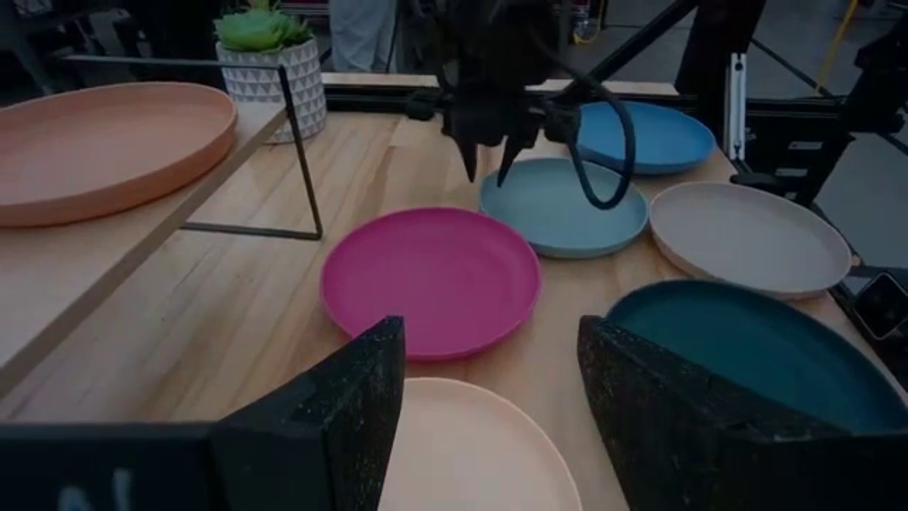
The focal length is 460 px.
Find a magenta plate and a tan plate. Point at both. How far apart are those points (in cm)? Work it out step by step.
Magenta plate: at (436, 267), depth ~ 44.4 cm
Tan plate: at (105, 146), depth ~ 33.4 cm
Difference in the image plane ~ 25.5 cm
Depth difference = 44.4 - 33.4 = 11.0 cm
Distance = sqrt(difference in the image plane**2 + depth difference**2) = sqrt(25.5**2 + 11.0**2) = 27.8 cm
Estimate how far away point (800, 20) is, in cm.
370.9
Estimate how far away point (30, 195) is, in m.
0.28
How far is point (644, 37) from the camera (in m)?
0.67
